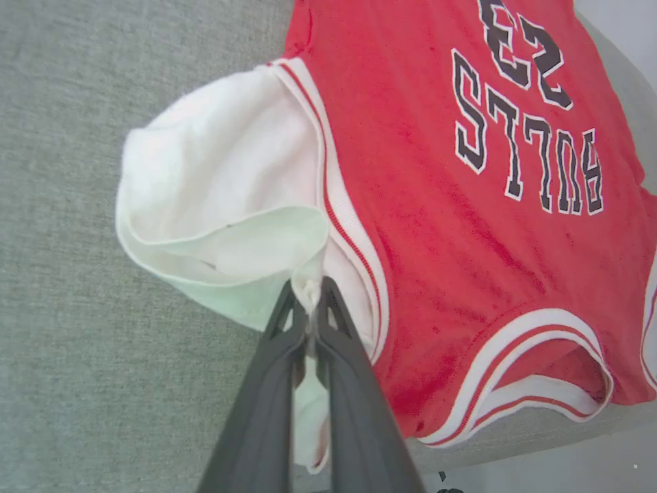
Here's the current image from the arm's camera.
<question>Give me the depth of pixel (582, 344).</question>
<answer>That's 207 mm.</answer>
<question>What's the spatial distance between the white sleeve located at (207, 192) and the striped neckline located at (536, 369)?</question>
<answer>I'd say 206 mm.</answer>
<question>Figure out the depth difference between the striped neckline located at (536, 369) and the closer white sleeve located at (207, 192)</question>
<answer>Just about 80 mm.</answer>
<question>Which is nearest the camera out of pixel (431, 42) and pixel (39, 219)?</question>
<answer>Going with pixel (39, 219).</answer>
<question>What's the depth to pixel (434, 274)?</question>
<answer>Somewhere near 166 mm.</answer>
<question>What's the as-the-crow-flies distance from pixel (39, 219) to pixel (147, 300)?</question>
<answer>roughly 42 mm</answer>
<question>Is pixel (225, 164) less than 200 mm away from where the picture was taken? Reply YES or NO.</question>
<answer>YES</answer>
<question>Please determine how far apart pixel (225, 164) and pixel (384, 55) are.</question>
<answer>Straight line: 105 mm.</answer>
